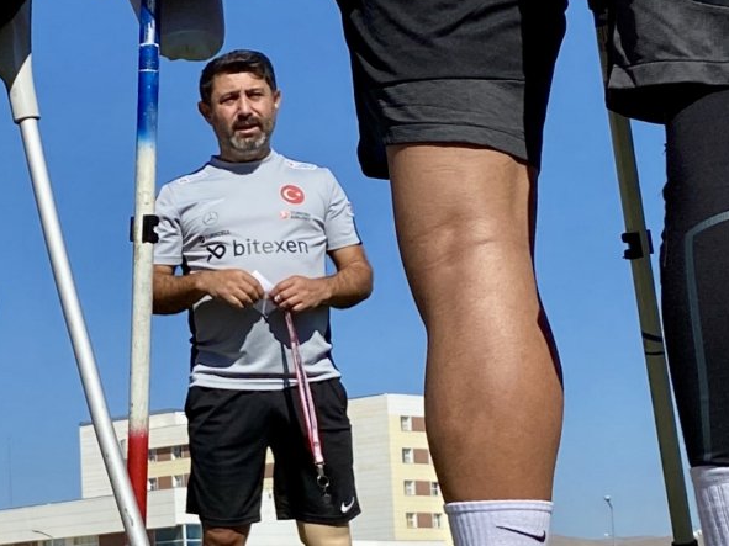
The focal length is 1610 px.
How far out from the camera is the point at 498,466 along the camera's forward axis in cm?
279

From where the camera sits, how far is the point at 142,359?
10.2 ft

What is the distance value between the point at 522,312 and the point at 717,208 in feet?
1.64

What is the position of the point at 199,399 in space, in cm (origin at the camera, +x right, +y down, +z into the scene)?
(-68, 53, 667)

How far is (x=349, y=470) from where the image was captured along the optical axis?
6757 mm

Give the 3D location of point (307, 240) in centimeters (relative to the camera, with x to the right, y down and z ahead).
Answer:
(-25, -14, 695)

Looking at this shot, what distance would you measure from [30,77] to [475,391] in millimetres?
1004

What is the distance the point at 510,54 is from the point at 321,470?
3855mm

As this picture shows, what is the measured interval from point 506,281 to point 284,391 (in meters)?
3.93

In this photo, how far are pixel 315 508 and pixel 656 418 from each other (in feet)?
11.0

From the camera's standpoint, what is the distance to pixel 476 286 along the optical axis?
2820mm

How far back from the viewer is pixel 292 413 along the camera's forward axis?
671cm

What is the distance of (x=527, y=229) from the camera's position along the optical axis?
3.00 meters

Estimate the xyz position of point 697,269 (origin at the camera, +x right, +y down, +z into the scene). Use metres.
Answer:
(0.47, 0.00, 2.42)

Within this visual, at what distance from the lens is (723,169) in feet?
8.01

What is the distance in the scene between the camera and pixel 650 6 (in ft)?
8.07

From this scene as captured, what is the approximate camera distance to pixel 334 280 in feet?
22.4
